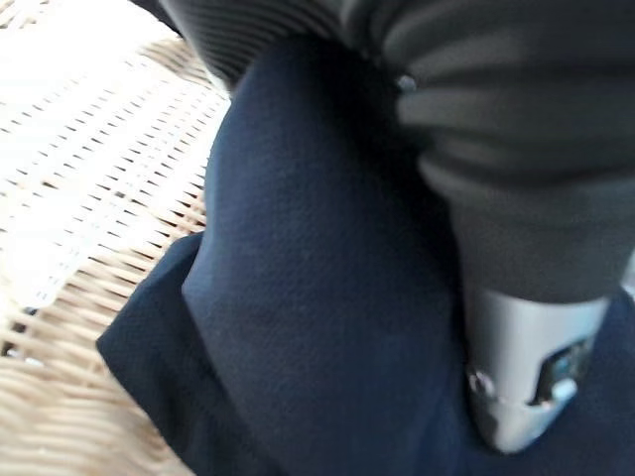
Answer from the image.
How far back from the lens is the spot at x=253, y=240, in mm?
approx. 72 millimetres
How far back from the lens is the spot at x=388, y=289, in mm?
approx. 71 millimetres
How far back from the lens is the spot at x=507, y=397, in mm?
approx. 82 millimetres
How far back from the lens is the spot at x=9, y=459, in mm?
approx. 97 millimetres
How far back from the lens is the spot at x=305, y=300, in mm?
approx. 70 millimetres
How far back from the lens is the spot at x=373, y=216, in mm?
approx. 70 millimetres
